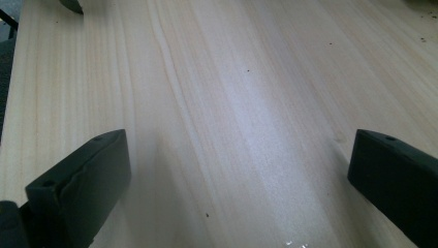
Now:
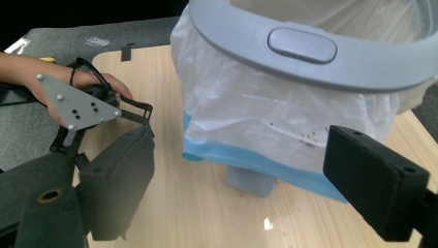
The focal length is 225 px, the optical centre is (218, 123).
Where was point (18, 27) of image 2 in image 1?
out of view
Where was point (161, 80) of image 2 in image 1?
out of view
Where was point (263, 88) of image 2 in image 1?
out of view
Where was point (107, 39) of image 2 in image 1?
out of view
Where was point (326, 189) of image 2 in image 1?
out of view
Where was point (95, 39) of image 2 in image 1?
out of view
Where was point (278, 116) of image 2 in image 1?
out of view
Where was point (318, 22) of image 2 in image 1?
out of view
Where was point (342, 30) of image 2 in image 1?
out of view
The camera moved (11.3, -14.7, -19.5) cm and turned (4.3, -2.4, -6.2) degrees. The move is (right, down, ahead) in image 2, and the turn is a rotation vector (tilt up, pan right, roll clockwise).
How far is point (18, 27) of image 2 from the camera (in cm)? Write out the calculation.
Match in image 1: out of view, so can't triangulate
Depth by eye ≈ 127.1 cm
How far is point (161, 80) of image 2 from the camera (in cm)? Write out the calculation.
Match in image 1: out of view, so can't triangulate
Depth by eye ≈ 45.1 cm
